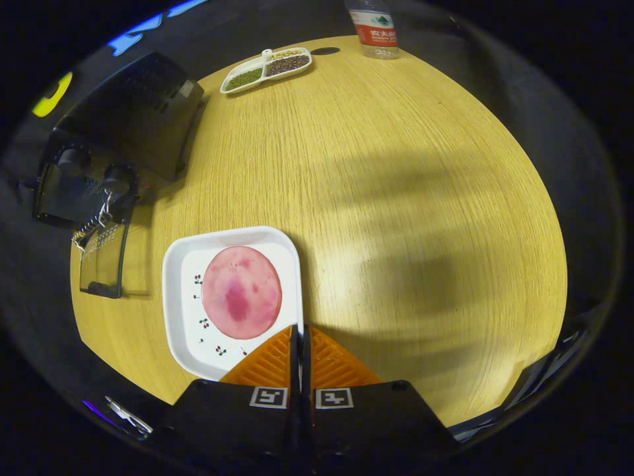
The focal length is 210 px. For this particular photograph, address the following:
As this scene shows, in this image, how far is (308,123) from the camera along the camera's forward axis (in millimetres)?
189

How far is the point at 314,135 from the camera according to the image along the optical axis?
0.600 ft

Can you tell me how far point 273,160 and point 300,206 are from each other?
6.6 centimetres

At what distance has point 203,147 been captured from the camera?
0.221 m

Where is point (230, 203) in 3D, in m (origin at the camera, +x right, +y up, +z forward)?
(-0.079, 0.037, 0.180)

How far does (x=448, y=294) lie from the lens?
12.0 centimetres

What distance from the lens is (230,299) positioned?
153mm

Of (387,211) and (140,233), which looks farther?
(140,233)

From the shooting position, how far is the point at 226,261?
161 millimetres

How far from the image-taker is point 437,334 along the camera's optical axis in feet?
0.370

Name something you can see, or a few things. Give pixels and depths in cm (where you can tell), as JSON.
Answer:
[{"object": "wire rack", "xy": [88, 229]}, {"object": "water bottle", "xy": [375, 26]}, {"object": "wooden table", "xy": [407, 218], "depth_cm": 14.2}, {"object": "white square plate", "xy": [189, 330], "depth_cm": 16.1}, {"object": "black toaster oven", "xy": [136, 119]}]

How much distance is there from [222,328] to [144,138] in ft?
0.773

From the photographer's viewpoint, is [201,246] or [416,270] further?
[201,246]

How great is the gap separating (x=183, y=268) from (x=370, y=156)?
0.211 meters

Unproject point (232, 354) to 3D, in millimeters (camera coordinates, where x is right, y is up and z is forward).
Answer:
(-71, -115, 146)

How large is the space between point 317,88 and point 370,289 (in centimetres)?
27.1

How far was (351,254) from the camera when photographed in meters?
0.143

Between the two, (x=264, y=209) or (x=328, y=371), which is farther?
(x=264, y=209)
